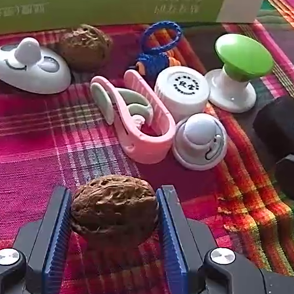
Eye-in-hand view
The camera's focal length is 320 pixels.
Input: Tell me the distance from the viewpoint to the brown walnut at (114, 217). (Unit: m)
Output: 0.101 metres.
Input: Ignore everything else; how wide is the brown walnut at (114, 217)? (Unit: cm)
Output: 2.9 centimetres.
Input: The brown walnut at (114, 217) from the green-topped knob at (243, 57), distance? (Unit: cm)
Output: 10.4 centimetres.
